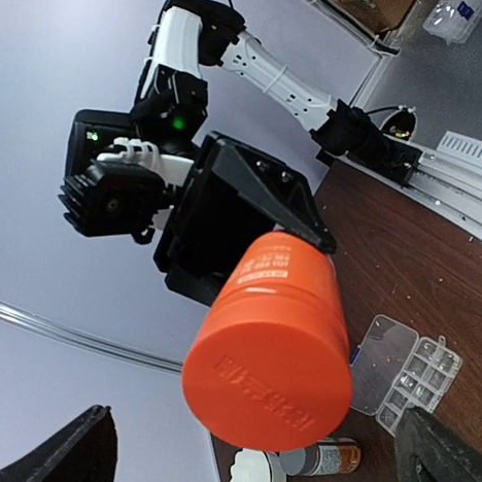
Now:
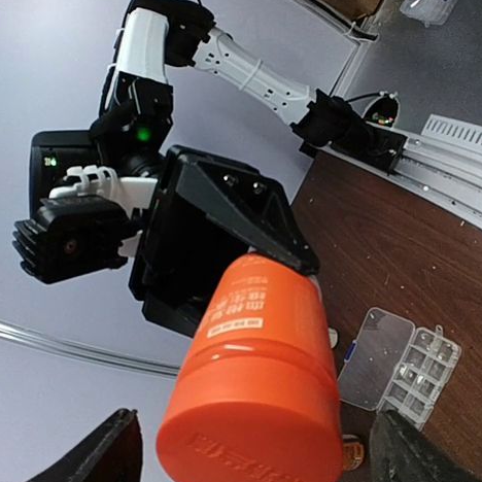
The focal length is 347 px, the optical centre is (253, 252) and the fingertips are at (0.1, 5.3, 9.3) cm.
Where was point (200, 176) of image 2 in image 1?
[236, 158]
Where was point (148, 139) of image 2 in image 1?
[183, 128]
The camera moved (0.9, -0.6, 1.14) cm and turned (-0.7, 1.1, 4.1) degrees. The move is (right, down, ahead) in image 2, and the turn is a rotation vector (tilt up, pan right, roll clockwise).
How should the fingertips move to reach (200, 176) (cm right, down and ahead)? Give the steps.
Match in image 1: (236, 158)
Lens distortion: too large to triangulate
Depth by eye: about 16.5 cm
Right of the camera = (x - centre x) * depth / focal length = (200 - 253) * 16.5 / 347 = -2.5 cm
Down from the camera = (y - centre y) * depth / focal length = (176 - 252) * 16.5 / 347 = -3.6 cm
Offset = (right, down, depth) - fingertips = (-2.5, -3.6, 16.5) - (0.1, 5.3, 9.3) = (-2.6, -8.9, 7.2) cm
Would the fingertips close on that exact spot? no
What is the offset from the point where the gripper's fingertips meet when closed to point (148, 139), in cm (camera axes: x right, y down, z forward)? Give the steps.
Match in image 1: (183, 128)
Lens distortion: too large to triangulate
Depth by eye: about 26.9 cm
Right of the camera: about -8.7 cm
Down from the camera: about -9.4 cm
Offset = (right, down, depth) - fingertips = (-8.7, -9.4, 26.9) - (0.1, 5.3, 9.3) = (-8.8, -14.7, 17.6) cm
Would the fingertips close on that exact spot? no
